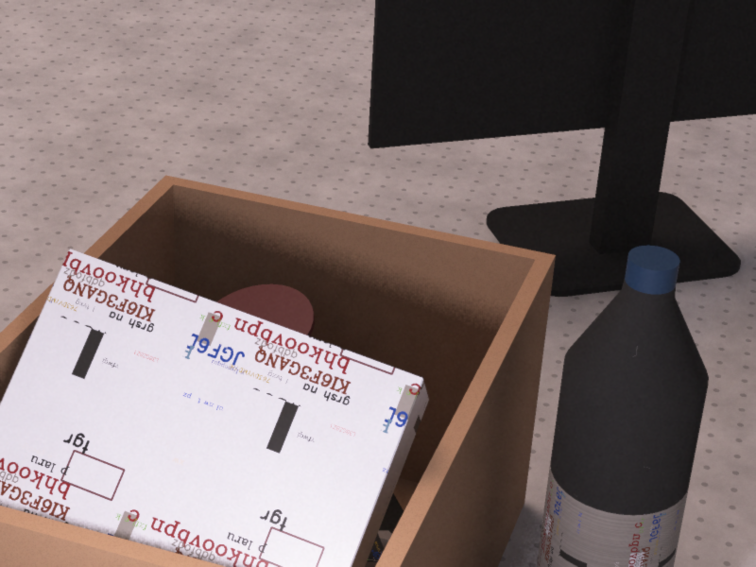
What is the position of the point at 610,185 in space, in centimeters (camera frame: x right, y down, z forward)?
(22.3, -9.4, 150.1)

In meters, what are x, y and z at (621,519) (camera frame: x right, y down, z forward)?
(0.149, 0.144, 0.960)

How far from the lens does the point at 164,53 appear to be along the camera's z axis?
1945 mm

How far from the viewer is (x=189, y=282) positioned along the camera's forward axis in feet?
3.943

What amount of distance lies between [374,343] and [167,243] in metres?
0.172

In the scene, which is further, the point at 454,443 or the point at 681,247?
the point at 681,247

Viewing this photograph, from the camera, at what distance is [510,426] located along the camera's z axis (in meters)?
1.067

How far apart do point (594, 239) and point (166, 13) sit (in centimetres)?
77.7

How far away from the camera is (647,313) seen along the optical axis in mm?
917

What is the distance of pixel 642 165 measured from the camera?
150.0 centimetres

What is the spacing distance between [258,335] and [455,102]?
1.956 ft

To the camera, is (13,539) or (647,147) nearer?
(13,539)

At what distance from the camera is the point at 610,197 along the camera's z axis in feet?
4.948

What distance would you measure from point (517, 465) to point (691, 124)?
2.691 ft

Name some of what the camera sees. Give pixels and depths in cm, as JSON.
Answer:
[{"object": "bottle", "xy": [626, 428], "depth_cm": 92.7}]

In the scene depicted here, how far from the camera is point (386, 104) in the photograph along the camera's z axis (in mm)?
1413

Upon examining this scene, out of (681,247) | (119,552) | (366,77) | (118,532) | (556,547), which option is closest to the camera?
(119,552)

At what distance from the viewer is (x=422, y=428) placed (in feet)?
3.924
